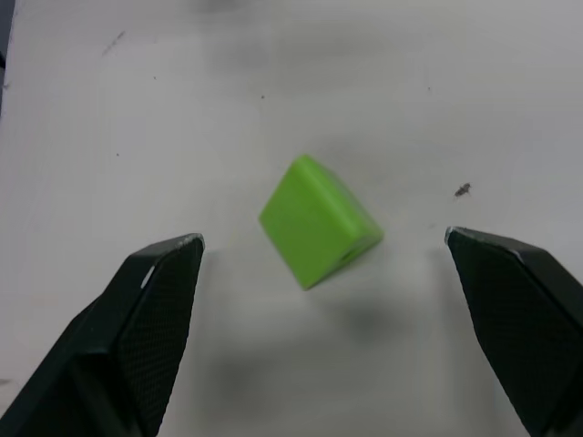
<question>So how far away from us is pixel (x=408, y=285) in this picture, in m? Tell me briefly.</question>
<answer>The camera is 0.11 meters from pixel (x=408, y=285).</answer>
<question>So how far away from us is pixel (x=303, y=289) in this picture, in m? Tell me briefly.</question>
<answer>The camera is 0.11 meters from pixel (x=303, y=289).</answer>
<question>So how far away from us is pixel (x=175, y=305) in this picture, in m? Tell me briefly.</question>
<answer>The camera is 0.08 meters from pixel (x=175, y=305).</answer>
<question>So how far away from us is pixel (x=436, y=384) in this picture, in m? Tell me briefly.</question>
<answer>The camera is 0.10 meters from pixel (x=436, y=384).</answer>
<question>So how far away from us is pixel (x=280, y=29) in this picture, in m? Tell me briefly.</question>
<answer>The camera is 0.16 meters from pixel (x=280, y=29).</answer>
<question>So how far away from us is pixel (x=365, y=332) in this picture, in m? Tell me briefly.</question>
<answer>The camera is 0.11 meters from pixel (x=365, y=332).</answer>
